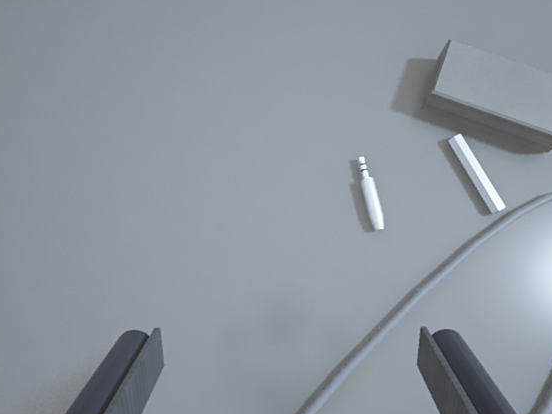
**Depth estimate for the plug at (371, 197), please. In centimetres, please. Answer in JSON.**
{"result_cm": 21.7}

**Please compare the spot at pixel (320, 11) and the spot at pixel (509, 202) and say which is nearer to the camera. Answer in JSON.**
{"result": "spot at pixel (509, 202)"}

**What is the depth value of the spot at pixel (363, 152)? In centimetres, please. Answer in JSON.**
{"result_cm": 23.2}

**How far from the camera would you say the spot at pixel (355, 67) is? In centimetres, please. Answer in JSON.**
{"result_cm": 24.8}

**How far off is the spot at pixel (83, 368) from whoever took this picture? In centimetres, please. Answer in JSON.**
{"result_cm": 20.3}

**What's the distance to the spot at pixel (358, 50) from the camera position? In centimetres, please. Answer in JSON.**
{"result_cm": 25.1}

